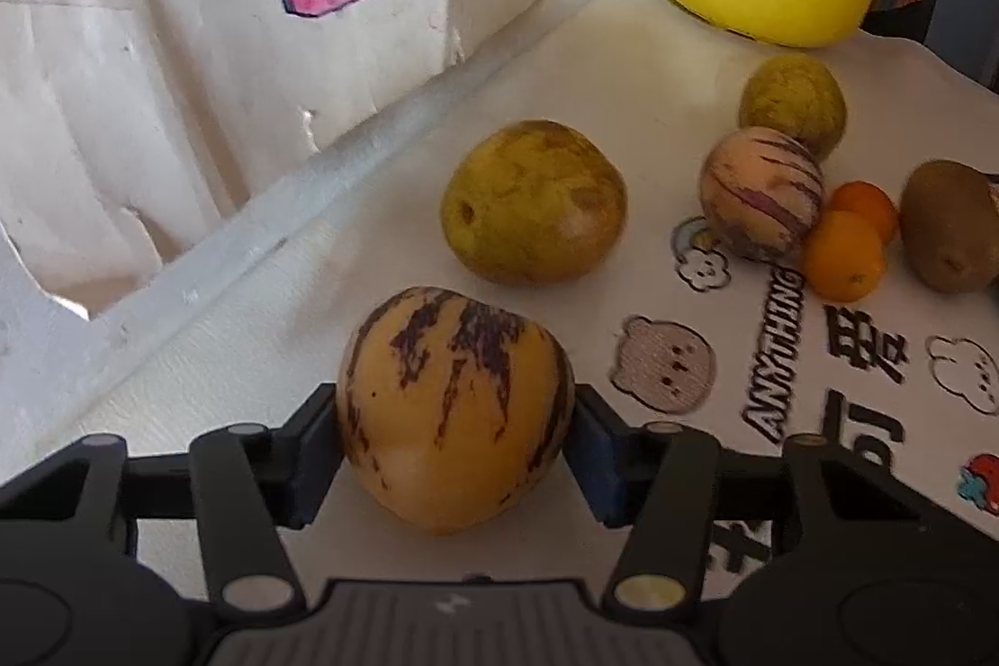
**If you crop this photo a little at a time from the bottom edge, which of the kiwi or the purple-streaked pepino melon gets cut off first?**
The purple-streaked pepino melon

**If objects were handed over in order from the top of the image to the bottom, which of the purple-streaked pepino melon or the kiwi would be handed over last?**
The purple-streaked pepino melon

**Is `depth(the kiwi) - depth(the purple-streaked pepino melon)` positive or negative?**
Positive

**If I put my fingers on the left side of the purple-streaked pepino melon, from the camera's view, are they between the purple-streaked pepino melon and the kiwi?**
No

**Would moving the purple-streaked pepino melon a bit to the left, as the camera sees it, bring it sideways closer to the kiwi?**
No

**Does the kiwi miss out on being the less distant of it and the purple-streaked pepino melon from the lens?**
Yes

